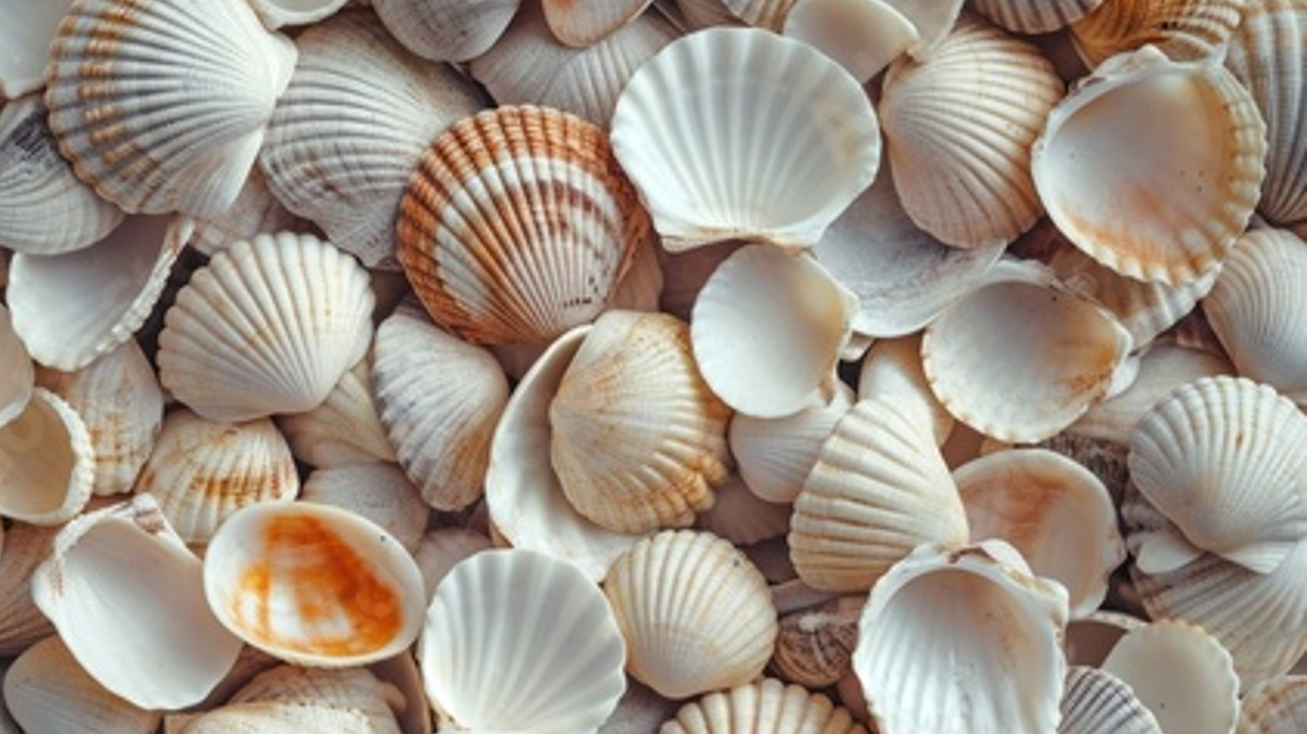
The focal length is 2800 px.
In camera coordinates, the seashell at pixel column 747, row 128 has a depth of 42.5 cm.
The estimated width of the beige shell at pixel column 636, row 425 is 2.6 cm.
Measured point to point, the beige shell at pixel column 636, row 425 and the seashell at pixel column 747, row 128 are 4.9 cm apart.
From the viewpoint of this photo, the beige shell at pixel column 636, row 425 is 41.6 cm away.
